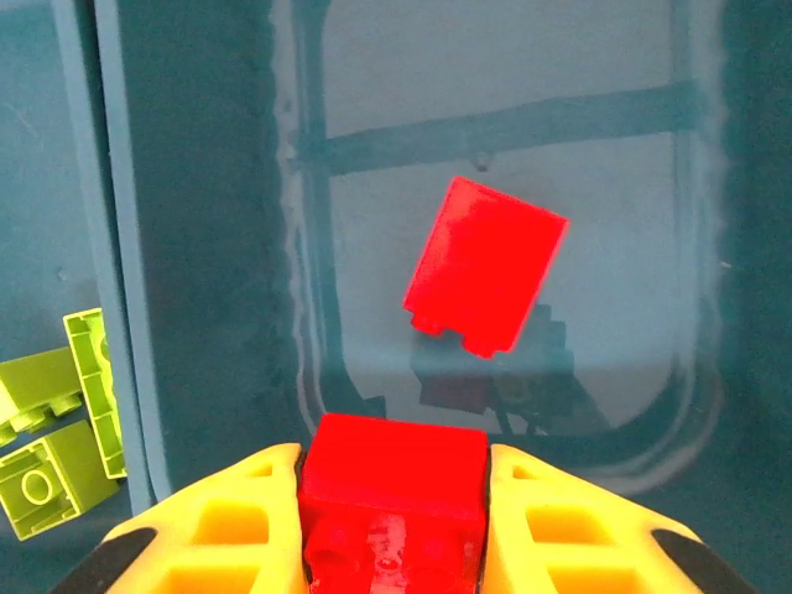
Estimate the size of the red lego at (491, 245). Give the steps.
Physical size: about 3.8 cm
Opposite edges: (456, 330), (512, 197)
Apparent size = sqrt((512 - 456)^2 + (330 - 197)^2) = 144 px
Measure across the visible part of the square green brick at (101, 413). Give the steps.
Physical size: about 6.3 cm
Opposite edges: (82, 313), (114, 476)
Apparent size = sqrt((114 - 82)^2 + (476 - 313)^2) = 166 px
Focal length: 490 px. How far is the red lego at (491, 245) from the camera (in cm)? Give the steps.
Depth = focal length * physical size / apparent size = 490 * 3.8 / 144 = 12.9 cm
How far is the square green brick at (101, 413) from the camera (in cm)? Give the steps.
Depth = focal length * physical size / apparent size = 490 * 6.3 / 166 = 18.6 cm
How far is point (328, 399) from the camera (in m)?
0.17
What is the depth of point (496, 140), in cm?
15.4
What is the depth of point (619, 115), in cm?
14.6
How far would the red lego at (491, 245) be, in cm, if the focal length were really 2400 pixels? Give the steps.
Depth = focal length * physical size / apparent size = 2400 * 3.8 / 144 = 63.3 cm
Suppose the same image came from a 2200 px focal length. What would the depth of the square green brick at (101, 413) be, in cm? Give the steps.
Depth = focal length * physical size / apparent size = 2200 * 6.3 / 166 = 83.5 cm
